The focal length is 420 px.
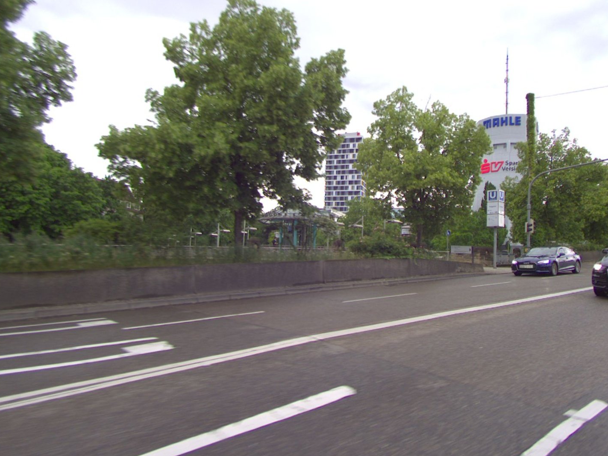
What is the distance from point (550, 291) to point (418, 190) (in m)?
9.68

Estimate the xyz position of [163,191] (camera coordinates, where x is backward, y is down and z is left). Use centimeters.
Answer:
(-1500, -123, 493)

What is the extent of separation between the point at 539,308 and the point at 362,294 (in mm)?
4804

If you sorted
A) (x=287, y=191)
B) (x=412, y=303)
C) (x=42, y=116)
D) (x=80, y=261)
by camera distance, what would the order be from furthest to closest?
1. (x=287, y=191)
2. (x=42, y=116)
3. (x=80, y=261)
4. (x=412, y=303)

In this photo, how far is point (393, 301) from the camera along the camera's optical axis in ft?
33.8

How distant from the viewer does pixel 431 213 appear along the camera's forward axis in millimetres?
22082

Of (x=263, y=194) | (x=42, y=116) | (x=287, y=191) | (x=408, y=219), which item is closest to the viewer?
(x=42, y=116)

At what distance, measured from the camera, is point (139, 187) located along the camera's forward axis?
13947 mm

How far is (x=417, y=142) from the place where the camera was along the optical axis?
67.0 ft

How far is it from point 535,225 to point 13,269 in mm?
25933

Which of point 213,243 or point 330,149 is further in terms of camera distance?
point 330,149

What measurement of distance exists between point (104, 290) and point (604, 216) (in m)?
37.2

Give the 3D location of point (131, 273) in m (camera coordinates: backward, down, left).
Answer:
(-11.54, 1.18, 4.67)

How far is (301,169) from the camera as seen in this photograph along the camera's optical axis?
55.2 feet

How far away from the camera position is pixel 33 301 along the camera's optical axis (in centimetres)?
1013

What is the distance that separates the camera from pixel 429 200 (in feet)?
70.1

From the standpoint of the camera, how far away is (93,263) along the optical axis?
1135 cm

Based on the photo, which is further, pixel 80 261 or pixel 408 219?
pixel 408 219

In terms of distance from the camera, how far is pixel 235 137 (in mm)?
12876

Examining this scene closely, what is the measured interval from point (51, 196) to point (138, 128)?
64.7 m

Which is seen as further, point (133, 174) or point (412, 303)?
point (133, 174)

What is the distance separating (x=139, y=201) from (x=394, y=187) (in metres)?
11.2

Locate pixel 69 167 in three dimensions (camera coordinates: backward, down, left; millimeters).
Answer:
(-67025, -9119, 36696)
